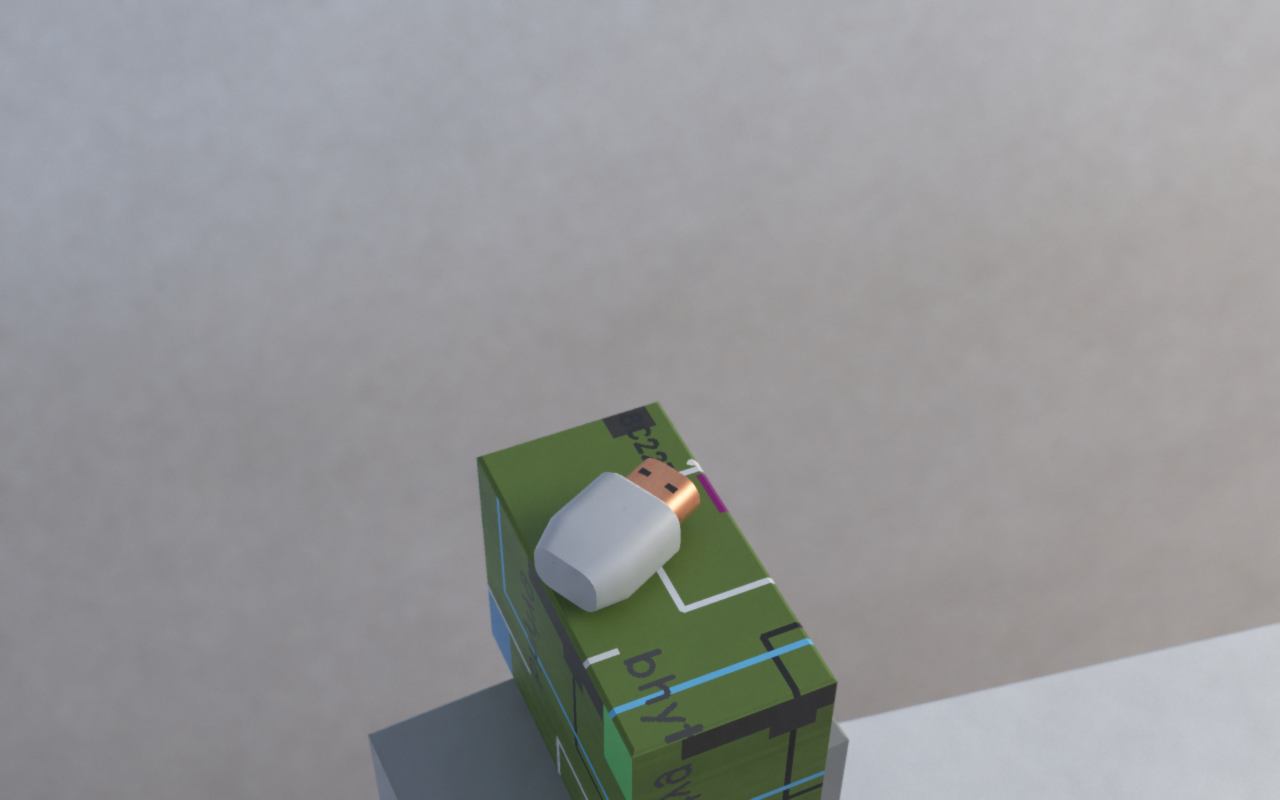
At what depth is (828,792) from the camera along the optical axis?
326 mm

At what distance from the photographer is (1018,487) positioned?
839mm

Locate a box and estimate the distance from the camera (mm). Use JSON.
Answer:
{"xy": [657, 655], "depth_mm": 266}

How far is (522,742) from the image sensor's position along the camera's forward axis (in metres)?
0.315

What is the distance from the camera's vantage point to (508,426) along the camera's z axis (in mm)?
717

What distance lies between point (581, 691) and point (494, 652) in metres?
0.555

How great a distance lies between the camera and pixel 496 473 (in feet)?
0.961

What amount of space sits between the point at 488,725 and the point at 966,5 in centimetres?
40.0

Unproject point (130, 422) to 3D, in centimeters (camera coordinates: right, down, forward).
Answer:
(-19.5, 0.9, 66.1)

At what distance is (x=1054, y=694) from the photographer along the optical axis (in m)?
0.576

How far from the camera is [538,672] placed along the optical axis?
30.0 cm

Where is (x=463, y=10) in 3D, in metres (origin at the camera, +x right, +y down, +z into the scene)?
(-0.059, -0.130, 0.575)

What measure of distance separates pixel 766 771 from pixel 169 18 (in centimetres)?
37.1

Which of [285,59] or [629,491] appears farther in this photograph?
[285,59]

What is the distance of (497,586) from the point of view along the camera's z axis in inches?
12.30

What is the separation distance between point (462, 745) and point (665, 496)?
7.1 centimetres

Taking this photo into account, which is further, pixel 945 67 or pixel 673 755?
pixel 945 67

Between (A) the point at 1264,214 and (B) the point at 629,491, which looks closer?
(B) the point at 629,491
